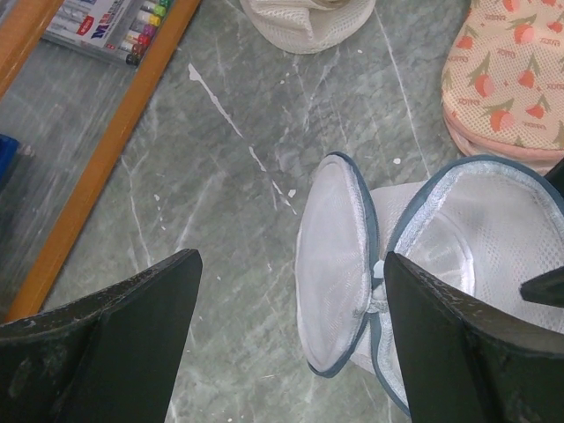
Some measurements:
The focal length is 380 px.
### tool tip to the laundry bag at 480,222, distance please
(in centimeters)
20.7 centimetres.

